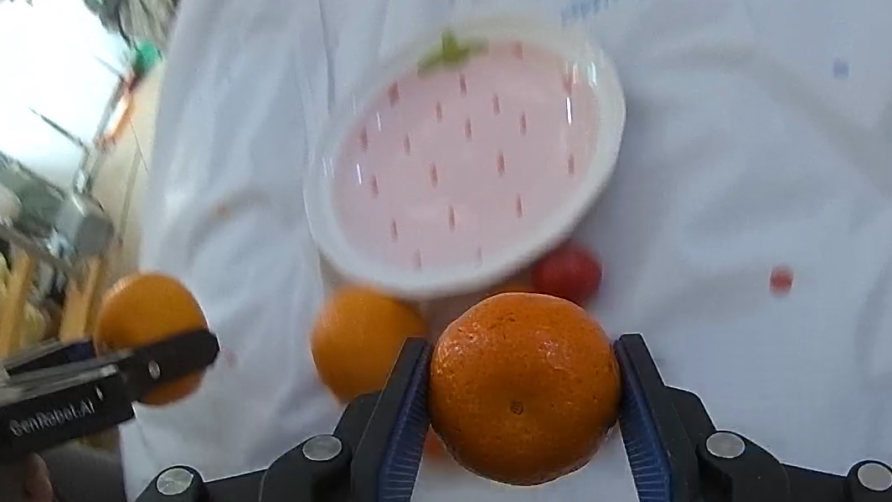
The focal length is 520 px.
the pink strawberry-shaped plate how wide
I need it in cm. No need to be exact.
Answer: Approximately 20 centimeters.
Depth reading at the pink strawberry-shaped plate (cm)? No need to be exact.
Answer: Approximately 32 centimeters.
